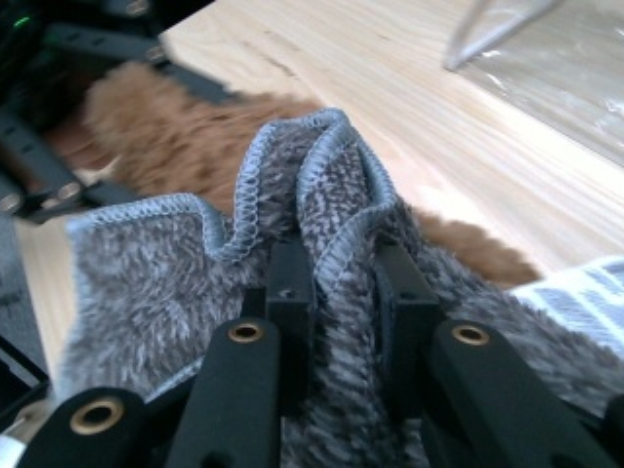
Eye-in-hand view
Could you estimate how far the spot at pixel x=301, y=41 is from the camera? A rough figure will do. ~39 cm
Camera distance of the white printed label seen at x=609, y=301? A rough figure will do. ~20 cm
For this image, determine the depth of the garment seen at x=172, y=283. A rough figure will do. ~11 cm
